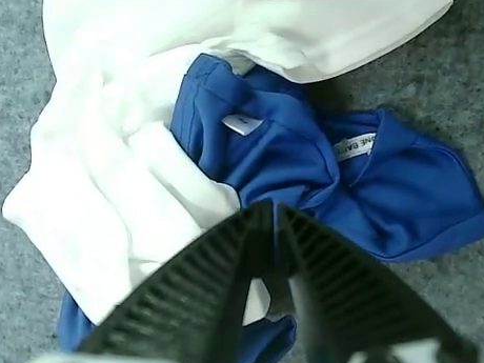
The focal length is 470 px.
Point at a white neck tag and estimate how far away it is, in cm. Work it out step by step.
Location: (243, 124)
Opposite edges: (222, 119), (255, 128)
Apparent span = sqrt((255 - 222)^2 + (128 - 119)^2) = 34 px
Physical span: about 1.6 cm
Depth = focal length * physical span / apparent span = 470 * 1.6 / 34 = 22.1 cm
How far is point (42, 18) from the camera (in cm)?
29.1
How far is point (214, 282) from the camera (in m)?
0.10
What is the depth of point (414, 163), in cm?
24.6
